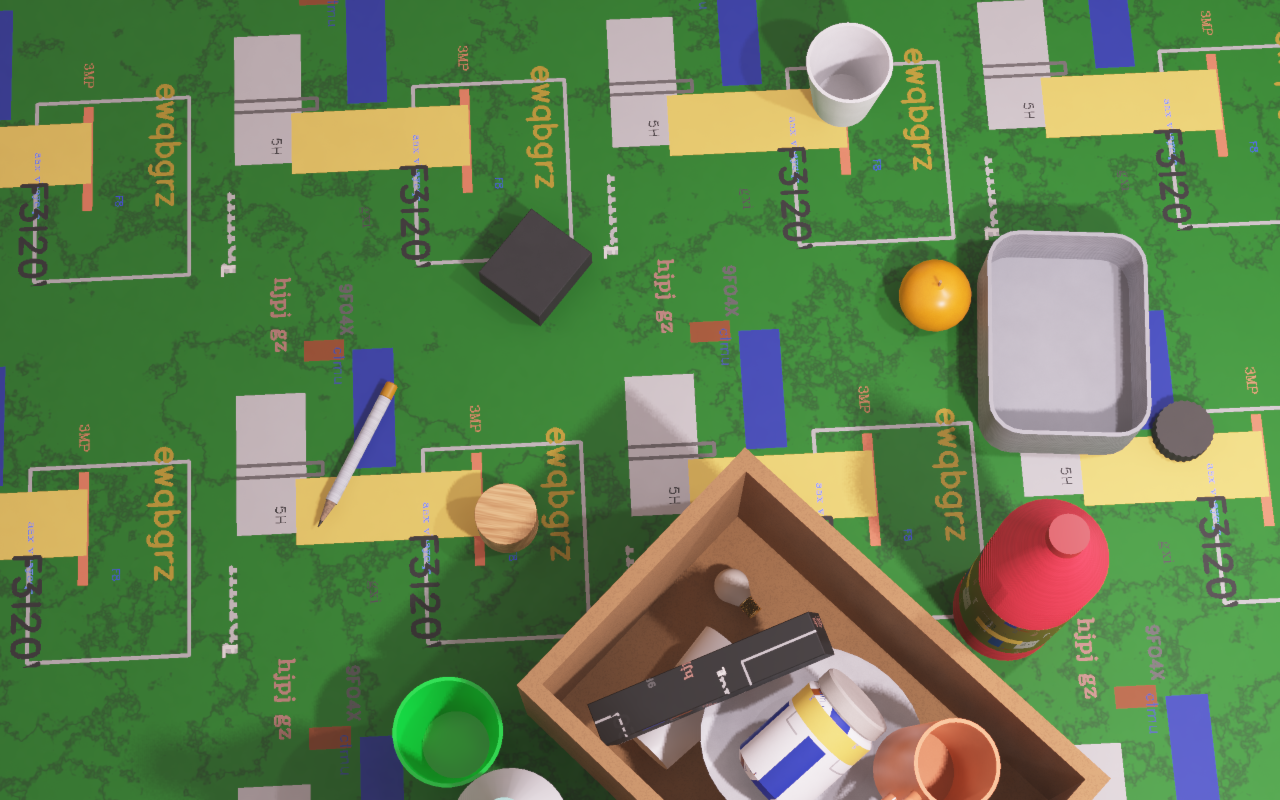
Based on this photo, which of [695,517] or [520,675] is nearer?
[695,517]

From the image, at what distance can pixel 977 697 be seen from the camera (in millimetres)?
1834

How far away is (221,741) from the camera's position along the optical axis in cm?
194.7

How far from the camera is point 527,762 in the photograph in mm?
1943

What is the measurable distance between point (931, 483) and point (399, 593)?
1.534 feet

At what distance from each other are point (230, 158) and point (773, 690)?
68.8cm

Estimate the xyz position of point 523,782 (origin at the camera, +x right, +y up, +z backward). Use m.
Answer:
(-0.085, -0.278, -1.687)

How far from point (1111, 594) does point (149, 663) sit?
0.820 m

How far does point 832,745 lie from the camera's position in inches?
69.25

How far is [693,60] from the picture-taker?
6.921ft

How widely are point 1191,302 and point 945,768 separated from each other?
506 millimetres

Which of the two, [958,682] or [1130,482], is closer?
[958,682]

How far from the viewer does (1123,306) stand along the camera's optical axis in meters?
2.045

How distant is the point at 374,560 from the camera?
6.522 ft

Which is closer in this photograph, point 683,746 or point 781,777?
point 781,777

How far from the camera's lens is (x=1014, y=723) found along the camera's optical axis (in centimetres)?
180.6

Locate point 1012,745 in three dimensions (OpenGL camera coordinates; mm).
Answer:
(301, -279, -1873)
